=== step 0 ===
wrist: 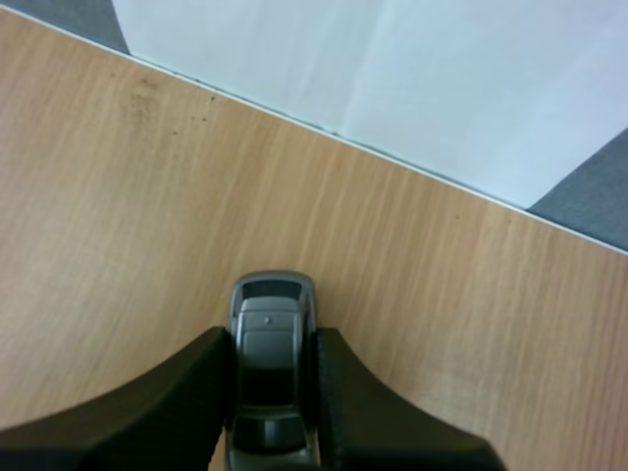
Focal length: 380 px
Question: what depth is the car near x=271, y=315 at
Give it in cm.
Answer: 10.7 cm.

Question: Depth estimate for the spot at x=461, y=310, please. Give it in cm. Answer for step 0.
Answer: 13.4 cm.

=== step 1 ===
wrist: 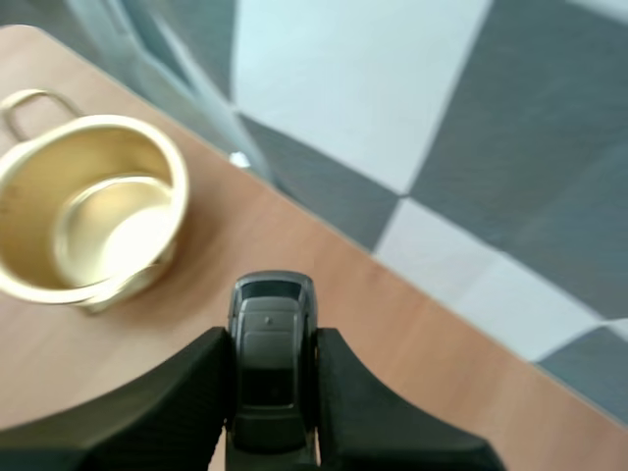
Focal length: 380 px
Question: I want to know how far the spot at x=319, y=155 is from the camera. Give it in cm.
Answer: 31.0 cm.

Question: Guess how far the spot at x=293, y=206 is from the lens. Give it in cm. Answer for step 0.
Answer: 13.3 cm.

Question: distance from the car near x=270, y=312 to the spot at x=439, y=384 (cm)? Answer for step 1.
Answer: 24.8 cm.

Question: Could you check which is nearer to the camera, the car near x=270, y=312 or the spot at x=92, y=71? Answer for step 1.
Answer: The car near x=270, y=312.

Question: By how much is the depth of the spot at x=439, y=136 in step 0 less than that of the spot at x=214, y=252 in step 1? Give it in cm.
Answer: 22.8 cm.

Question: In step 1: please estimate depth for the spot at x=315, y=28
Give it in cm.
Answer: 23.1 cm.

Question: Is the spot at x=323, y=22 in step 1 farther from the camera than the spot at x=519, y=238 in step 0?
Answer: Yep.

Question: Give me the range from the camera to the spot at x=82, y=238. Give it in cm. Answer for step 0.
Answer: 12.5 cm.

